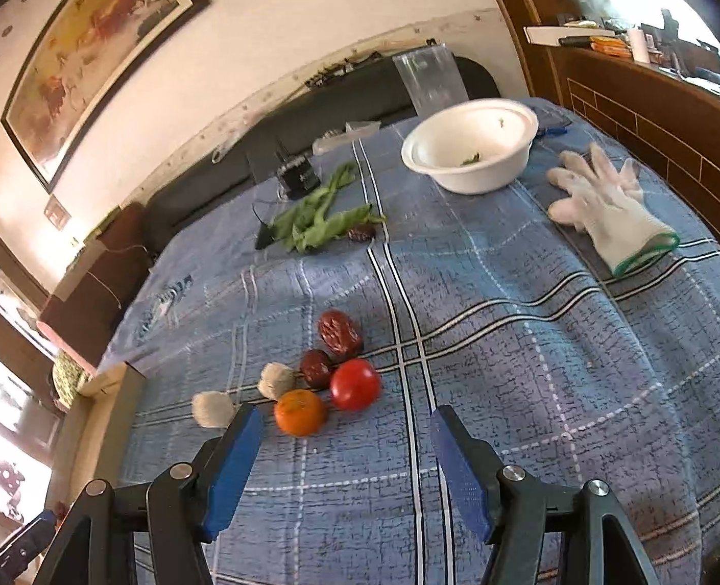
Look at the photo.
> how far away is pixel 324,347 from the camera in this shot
242 millimetres
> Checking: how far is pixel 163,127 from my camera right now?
1328 millimetres
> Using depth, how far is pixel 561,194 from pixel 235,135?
1391 millimetres
